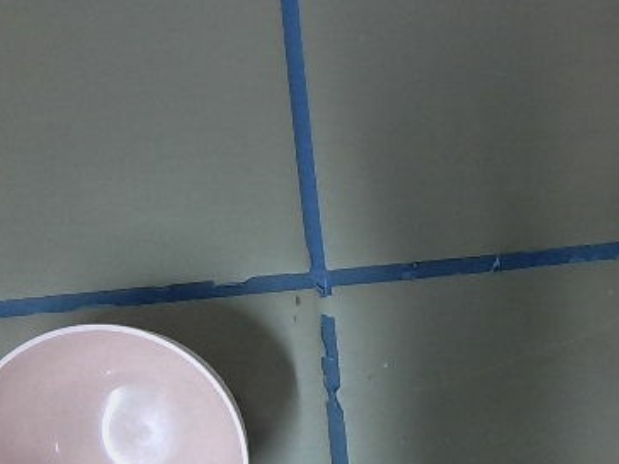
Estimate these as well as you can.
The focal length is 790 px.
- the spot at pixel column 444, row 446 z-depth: 459 millimetres
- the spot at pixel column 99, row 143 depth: 476 millimetres
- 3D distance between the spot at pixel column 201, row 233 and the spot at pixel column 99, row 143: 77 millimetres
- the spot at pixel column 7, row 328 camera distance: 485 millimetres
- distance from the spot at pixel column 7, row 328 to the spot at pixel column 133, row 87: 160 millimetres
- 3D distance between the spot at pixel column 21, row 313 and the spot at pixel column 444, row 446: 262 millimetres
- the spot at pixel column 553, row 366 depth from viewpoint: 451 millimetres
